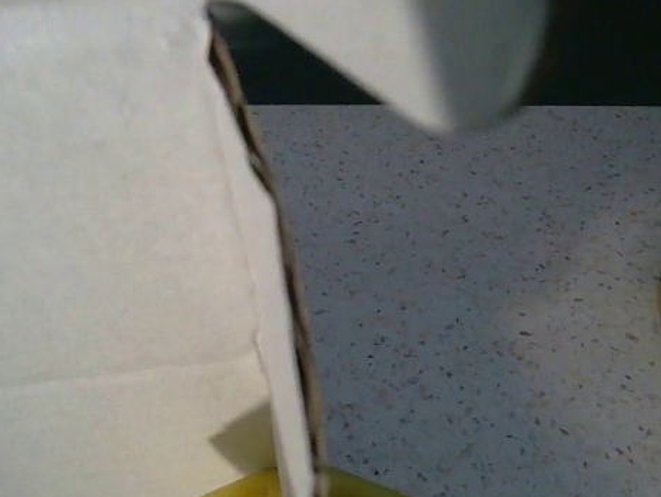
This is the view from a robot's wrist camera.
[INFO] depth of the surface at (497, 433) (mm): 191
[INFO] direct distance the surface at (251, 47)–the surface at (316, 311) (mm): 199
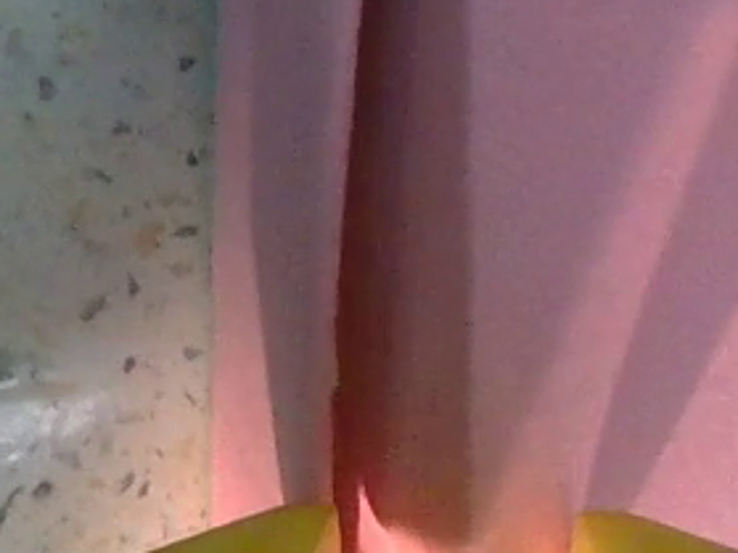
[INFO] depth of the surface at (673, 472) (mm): 133
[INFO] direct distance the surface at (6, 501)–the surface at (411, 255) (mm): 51
